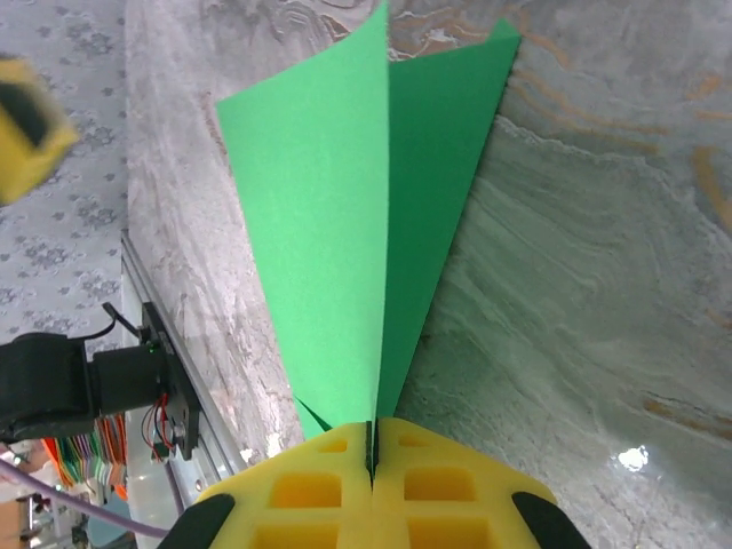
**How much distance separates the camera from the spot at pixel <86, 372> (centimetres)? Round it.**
~40 centimetres

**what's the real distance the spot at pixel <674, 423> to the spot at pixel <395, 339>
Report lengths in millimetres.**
~75 millimetres

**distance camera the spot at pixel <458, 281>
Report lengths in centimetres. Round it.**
~13 centimetres

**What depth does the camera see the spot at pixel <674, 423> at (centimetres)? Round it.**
~9 centimetres

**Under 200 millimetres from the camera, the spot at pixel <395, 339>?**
yes

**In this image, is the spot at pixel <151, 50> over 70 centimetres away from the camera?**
no

